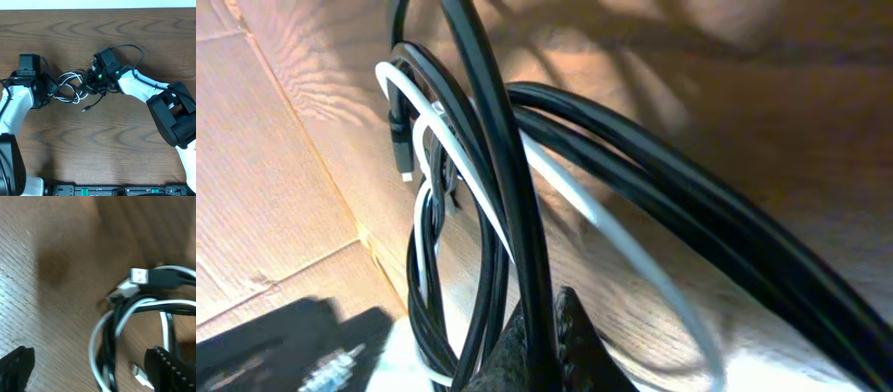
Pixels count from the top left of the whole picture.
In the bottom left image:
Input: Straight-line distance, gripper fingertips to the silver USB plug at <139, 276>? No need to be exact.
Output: around 8cm
